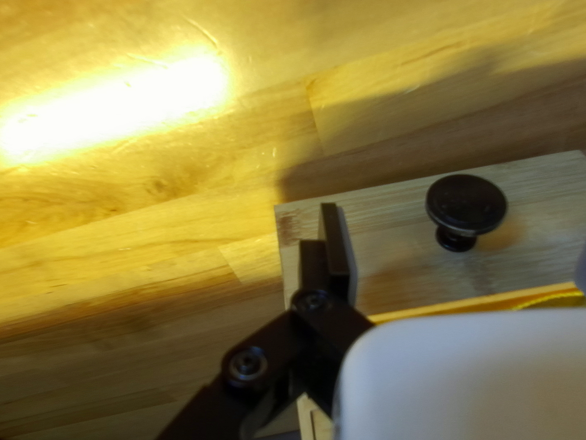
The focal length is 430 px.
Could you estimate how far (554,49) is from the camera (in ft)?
0.598

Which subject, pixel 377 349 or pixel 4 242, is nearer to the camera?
pixel 377 349

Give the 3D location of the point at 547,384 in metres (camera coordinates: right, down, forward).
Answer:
(0.038, 0.025, 0.065)

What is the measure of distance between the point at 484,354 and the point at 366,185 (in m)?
0.163

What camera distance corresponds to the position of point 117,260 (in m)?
0.246

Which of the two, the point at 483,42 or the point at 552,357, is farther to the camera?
the point at 483,42

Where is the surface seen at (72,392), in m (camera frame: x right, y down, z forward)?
(-0.200, 0.156, 0.382)

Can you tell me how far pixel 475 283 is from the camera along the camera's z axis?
0.174 m

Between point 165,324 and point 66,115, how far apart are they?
0.183m

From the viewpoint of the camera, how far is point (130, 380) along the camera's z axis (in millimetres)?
380

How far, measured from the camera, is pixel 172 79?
16.7 centimetres

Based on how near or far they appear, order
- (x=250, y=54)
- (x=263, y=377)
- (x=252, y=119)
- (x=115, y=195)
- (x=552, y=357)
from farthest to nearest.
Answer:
(x=115, y=195), (x=252, y=119), (x=250, y=54), (x=263, y=377), (x=552, y=357)

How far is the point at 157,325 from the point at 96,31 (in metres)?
0.218

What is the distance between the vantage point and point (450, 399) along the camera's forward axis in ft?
0.210

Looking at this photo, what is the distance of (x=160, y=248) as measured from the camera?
243 millimetres

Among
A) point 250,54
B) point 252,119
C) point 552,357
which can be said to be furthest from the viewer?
point 252,119

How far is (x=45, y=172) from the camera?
0.191 metres

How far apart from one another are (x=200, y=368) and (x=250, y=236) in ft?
0.621

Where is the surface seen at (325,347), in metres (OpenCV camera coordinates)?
(0.007, 0.028, 0.095)

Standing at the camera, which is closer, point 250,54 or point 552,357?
point 552,357

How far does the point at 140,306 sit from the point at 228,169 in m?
0.137

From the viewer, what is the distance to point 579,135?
0.223 metres

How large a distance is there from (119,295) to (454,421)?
252 millimetres
